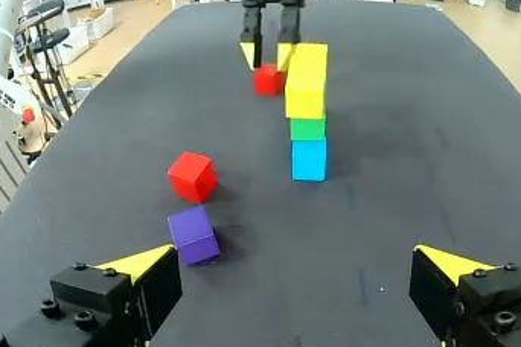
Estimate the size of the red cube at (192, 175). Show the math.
True span ≈ 4.2 cm
Edge pixels: (176, 159), (210, 193)
Apparent span = √((210 - 176)² + (193 - 159)²) = 48 px
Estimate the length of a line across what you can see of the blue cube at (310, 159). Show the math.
True span ≈ 3.7 cm
Edge pixels: (310, 140), (310, 180)
Apparent span = 180 - 140 = 40 px
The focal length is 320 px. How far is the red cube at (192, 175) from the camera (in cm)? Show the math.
Distance from the camera = focal length · true span / apparent span = 320 · 4.2 / 48 = 28.0 cm
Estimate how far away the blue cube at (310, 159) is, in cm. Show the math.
Distance from the camera = focal length · true span / apparent span = 320 · 3.7 / 40 = 29.6 cm
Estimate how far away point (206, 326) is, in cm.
18.7
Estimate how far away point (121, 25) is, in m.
2.94
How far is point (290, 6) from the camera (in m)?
0.38
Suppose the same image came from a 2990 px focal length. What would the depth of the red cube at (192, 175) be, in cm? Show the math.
Distance from the camera = focal length · true span / apparent span = 2990 · 4.2 / 48 = 261.6 cm
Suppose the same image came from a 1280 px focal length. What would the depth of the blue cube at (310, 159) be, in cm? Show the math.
Distance from the camera = focal length · true span / apparent span = 1280 · 3.7 / 40 = 118.4 cm
